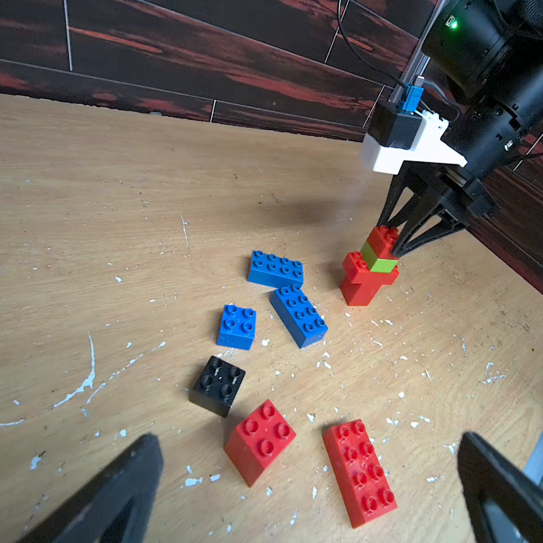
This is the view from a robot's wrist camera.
Q: Looking at the image, how far left or right of the fingertips is the small blue brick at [296, 311]?
A: 0.002 metres left
Q: Is the blue square at [235, 336] within 0.05 metres of the gripper's line of approach?
A. Yes
B. No
A: B. No
Q: How far does the TCP still need to travel forward to reach the level of the black square at [215, 389]?
A. 0.107 metres
B. 0.064 metres
A: A. 0.107 metres
Q: From the jaws, how far left or right is the black square at [215, 389]?
A. 0.063 metres right
B. 0.063 metres left
A: B. 0.063 metres left
